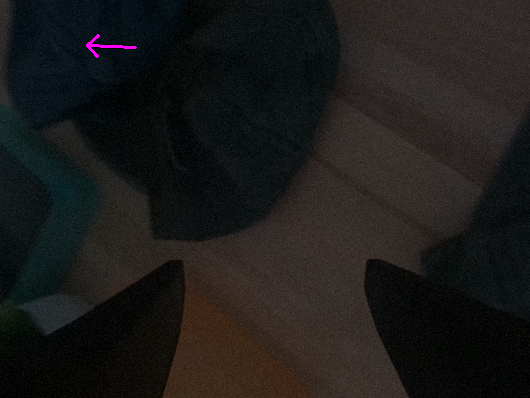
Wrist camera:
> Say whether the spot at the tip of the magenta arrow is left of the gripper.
yes
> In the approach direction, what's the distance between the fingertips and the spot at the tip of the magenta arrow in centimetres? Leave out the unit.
15.7
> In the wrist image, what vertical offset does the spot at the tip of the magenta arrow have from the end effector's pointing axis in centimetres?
up 7.3
